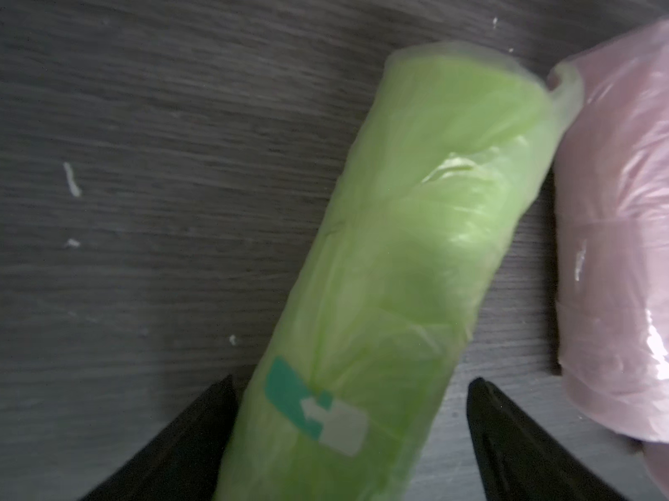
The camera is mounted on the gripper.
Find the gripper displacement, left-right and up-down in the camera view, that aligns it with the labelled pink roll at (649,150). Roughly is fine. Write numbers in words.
Nine centimetres to the right; seven centimetres up.

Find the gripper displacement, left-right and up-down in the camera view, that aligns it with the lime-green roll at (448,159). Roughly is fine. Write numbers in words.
Two centimetres to the right; seven centimetres up.

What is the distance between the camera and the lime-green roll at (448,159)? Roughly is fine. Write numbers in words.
Seven centimetres.

